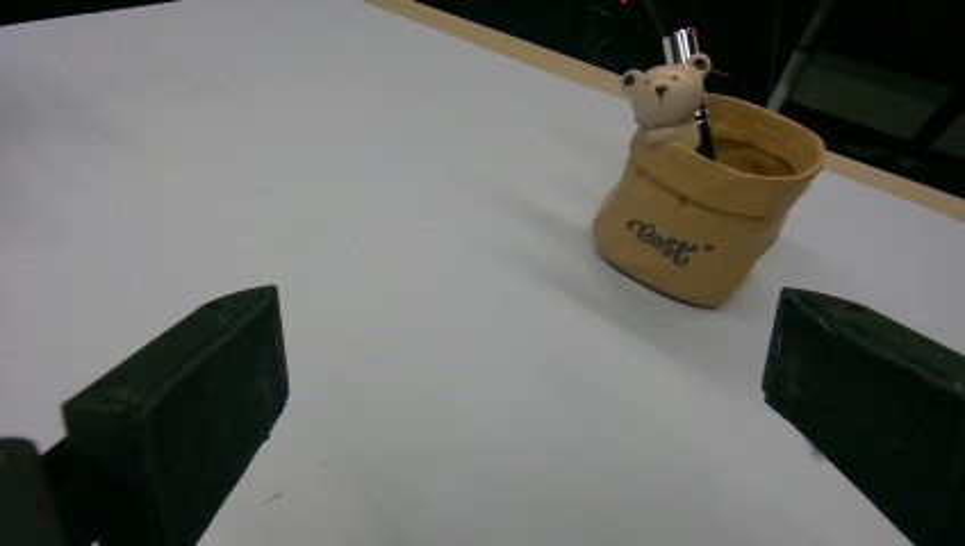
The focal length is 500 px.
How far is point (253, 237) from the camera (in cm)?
25.9
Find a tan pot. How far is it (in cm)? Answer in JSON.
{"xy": [693, 214], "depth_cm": 20.9}
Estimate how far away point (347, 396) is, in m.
0.19
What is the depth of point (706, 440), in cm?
19.0
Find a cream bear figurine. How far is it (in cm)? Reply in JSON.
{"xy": [665, 89], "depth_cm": 19.3}
